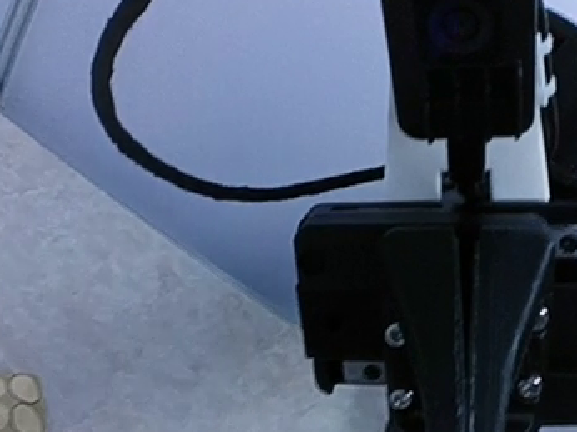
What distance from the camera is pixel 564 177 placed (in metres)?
0.22

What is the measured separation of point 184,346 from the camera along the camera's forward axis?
1.842 feet

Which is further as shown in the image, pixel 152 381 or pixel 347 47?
pixel 347 47

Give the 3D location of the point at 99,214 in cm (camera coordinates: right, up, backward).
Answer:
(-22.4, 0.5, -67.6)

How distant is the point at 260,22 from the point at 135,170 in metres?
0.26

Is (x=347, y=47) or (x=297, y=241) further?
(x=347, y=47)

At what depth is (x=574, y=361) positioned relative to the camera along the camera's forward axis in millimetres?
154

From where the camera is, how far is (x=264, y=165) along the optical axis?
73.4 cm

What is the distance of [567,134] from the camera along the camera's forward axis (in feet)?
0.74

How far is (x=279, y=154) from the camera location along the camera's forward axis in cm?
72.4

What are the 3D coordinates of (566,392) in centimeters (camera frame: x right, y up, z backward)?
(8.0, -5.1, -15.3)

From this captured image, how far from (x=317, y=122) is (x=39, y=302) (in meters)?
0.38

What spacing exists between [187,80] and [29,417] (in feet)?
1.56

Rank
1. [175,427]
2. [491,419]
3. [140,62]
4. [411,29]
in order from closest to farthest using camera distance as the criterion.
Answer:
[491,419] < [411,29] < [175,427] < [140,62]

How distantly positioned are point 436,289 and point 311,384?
20.04 inches

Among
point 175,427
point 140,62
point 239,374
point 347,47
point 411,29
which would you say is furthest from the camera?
point 140,62

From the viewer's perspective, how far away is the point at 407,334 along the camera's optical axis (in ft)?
0.40

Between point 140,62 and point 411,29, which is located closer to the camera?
point 411,29

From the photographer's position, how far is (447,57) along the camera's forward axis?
0.13 meters

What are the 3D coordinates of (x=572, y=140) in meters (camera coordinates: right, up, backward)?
(0.117, 0.033, -0.225)

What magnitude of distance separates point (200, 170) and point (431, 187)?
2.022ft

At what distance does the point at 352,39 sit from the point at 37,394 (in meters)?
0.50

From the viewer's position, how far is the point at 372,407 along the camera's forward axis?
62.3cm
